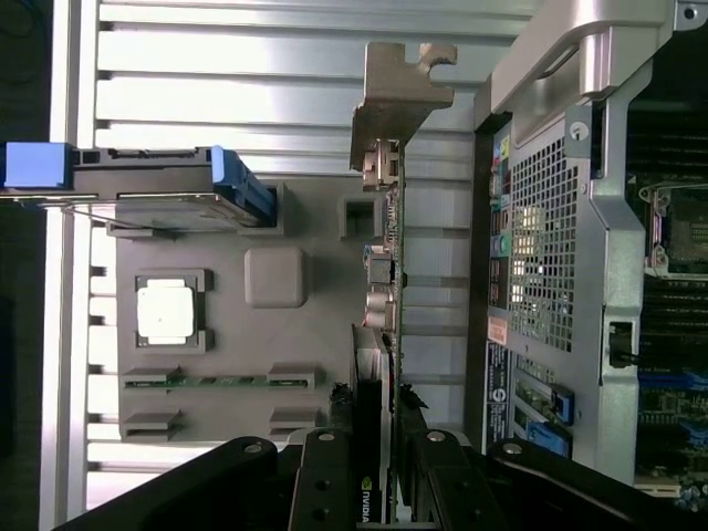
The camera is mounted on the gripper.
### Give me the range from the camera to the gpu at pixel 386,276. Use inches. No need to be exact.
6

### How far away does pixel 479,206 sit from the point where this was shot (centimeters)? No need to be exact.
33

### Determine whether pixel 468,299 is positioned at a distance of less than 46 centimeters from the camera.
Yes

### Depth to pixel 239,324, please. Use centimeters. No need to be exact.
35

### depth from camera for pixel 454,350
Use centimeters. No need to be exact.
35

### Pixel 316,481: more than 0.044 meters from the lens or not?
Yes

